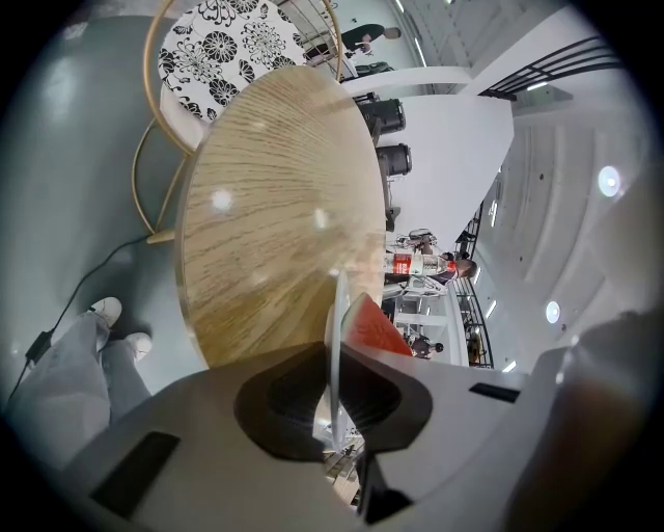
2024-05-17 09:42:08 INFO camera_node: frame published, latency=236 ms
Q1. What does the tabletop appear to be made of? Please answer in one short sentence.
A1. The tabletop appears to be made of wood or a wood-grain material.

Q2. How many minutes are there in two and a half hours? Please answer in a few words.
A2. 150 minutes

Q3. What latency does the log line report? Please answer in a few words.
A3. 236 ms

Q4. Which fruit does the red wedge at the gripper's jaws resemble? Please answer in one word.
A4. Watermelon

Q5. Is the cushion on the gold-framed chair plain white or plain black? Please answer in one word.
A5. Patterned

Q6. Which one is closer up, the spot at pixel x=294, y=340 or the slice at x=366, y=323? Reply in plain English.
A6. Comparing the spot at pixel x=294, y=340 with the slice at x=366, y=323, the nearer to the camera is the spot at pixel x=294, y=340.

